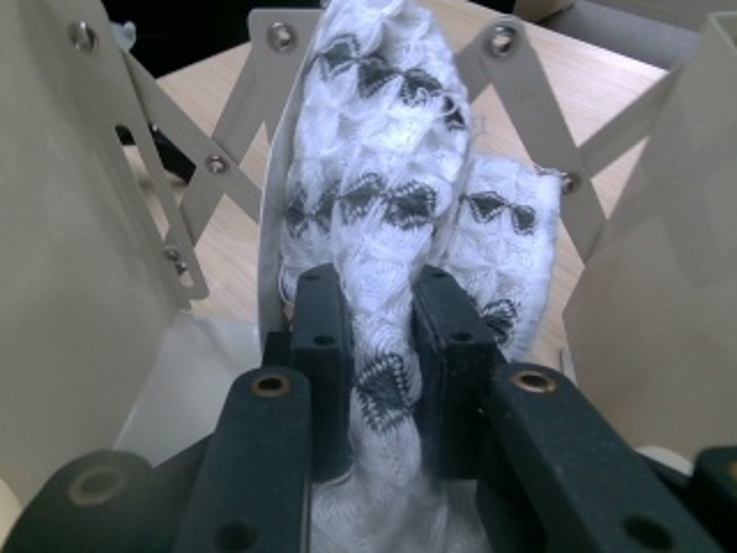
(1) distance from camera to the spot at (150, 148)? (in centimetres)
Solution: 18.4 centimetres
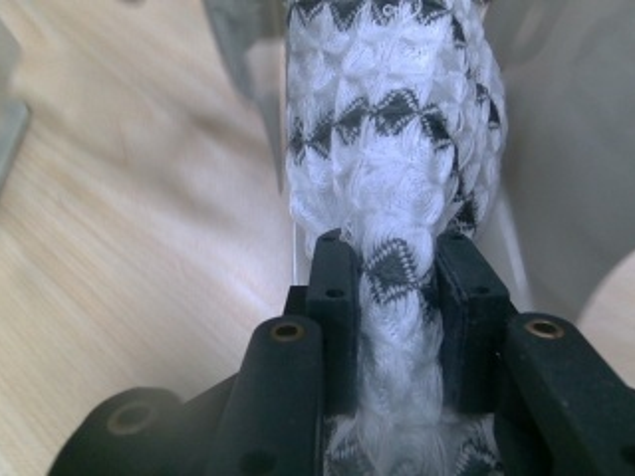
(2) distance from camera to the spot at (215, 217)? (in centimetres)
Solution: 16.8 centimetres
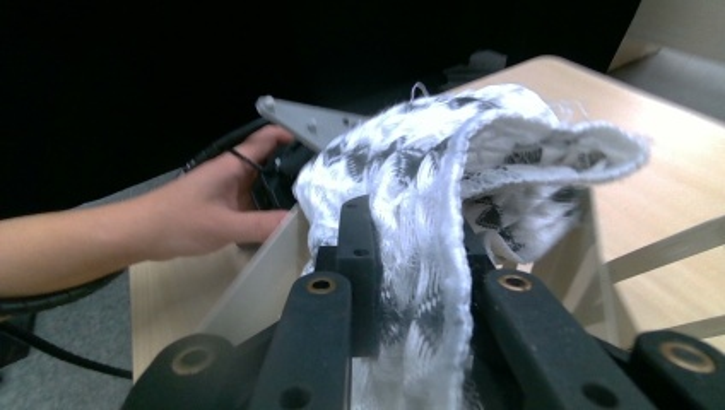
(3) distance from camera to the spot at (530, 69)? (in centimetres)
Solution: 52.5 centimetres
